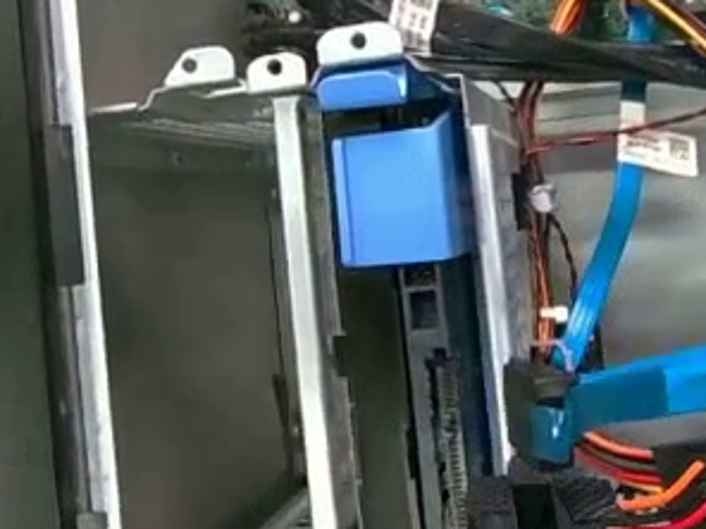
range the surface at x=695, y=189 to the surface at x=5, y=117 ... 23 cm
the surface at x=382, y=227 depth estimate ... 19 cm
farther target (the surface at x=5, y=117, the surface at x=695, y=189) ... The surface at x=695, y=189
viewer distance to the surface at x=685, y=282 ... 33 cm
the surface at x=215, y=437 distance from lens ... 29 cm
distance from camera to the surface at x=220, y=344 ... 30 cm
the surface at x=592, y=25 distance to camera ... 29 cm
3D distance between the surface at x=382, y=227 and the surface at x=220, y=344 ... 12 cm
